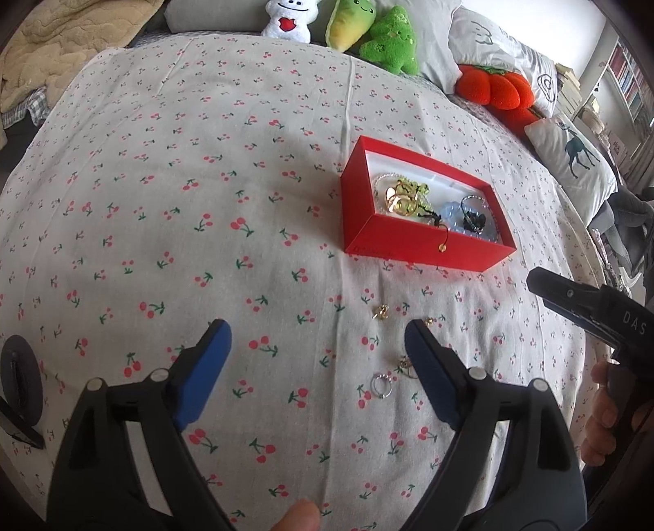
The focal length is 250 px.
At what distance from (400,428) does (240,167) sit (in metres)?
0.252

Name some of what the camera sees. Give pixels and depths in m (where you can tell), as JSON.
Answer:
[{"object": "red jewelry box", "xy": [413, 245], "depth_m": 0.196}, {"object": "orange pumpkin cushion", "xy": [495, 88], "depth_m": 0.512}, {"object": "silver ring", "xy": [381, 386]}]

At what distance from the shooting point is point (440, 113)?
1.207 ft

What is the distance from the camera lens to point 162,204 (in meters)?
0.174

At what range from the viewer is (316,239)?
20.1 centimetres

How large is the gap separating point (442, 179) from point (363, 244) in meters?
0.127

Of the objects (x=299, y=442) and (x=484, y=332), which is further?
(x=484, y=332)

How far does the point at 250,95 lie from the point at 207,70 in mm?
102

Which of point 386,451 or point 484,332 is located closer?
point 386,451

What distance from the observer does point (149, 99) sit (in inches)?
9.91

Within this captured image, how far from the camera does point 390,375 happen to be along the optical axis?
0.165m

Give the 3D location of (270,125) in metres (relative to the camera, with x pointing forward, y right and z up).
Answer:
(0.253, -0.051, 0.149)

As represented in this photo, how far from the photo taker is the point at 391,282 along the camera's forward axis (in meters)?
0.204

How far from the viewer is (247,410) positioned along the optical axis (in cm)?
12.7

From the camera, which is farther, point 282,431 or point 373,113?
point 373,113

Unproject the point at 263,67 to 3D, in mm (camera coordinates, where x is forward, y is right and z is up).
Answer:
(298, -81, 289)

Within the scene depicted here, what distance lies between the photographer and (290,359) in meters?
0.152

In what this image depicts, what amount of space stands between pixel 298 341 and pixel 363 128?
276 millimetres
